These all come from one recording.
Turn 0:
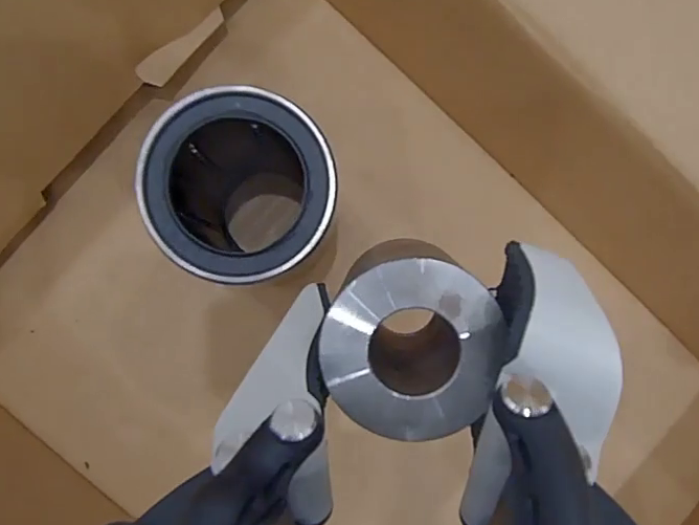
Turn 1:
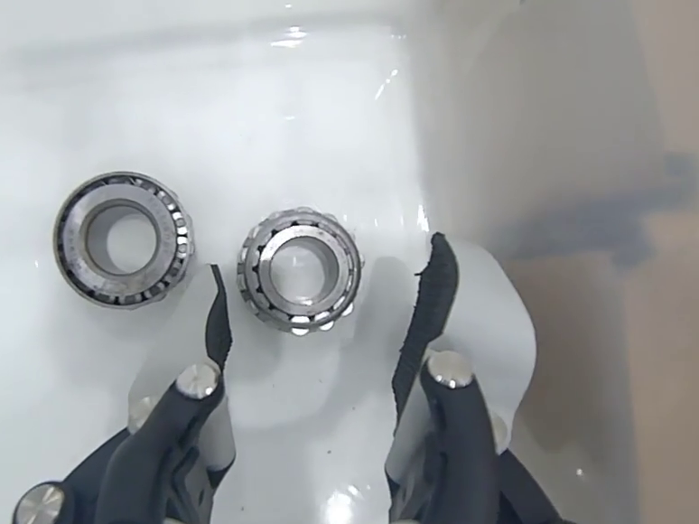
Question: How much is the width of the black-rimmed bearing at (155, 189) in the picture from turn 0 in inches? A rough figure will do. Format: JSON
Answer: {"value_in": 2}

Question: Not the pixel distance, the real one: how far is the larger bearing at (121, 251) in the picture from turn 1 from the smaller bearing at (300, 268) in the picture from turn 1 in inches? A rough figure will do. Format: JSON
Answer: {"value_in": 2}

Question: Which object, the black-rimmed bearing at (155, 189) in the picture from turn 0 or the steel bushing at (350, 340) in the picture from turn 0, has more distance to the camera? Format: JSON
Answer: {"value": "black-rimmed bearing"}

